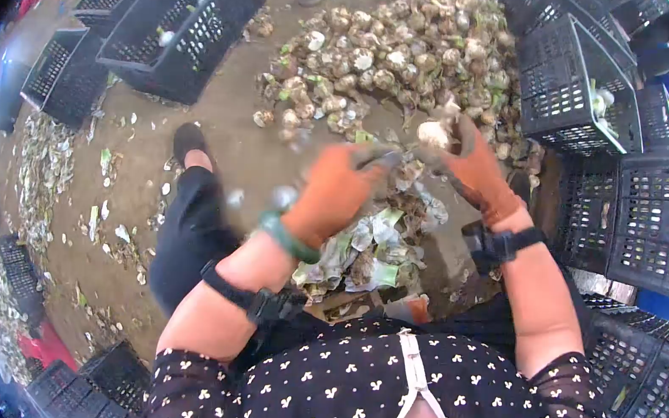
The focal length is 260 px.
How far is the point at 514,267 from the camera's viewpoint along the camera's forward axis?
236 mm

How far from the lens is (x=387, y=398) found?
0.153 m

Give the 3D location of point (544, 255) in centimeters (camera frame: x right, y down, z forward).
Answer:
(23.7, 5.1, 21.9)

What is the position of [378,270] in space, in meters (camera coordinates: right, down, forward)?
(0.101, 0.143, 0.586)

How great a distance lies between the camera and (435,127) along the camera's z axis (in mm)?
288

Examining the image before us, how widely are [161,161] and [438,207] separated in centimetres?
75.3

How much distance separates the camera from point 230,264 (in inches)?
8.94

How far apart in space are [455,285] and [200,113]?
849 millimetres

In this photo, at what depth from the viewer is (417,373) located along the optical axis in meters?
0.172

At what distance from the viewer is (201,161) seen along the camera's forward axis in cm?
55.3

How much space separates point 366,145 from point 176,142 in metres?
0.590

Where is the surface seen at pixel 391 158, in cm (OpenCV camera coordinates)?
(5.8, -5.3, 26.1)

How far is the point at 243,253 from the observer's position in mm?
230

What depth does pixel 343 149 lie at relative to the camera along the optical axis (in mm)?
248

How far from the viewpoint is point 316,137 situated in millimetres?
630
